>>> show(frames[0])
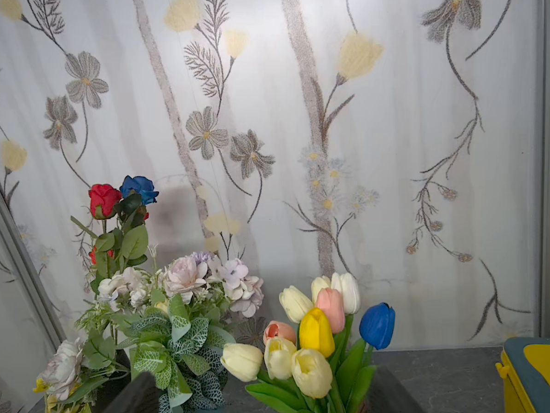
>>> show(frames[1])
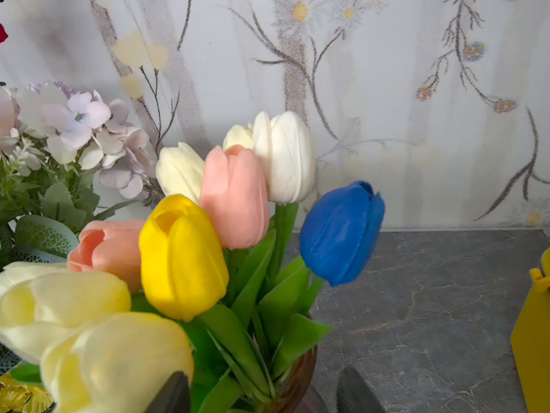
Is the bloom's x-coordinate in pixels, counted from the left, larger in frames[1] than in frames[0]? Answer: no
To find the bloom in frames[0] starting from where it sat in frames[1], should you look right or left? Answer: right
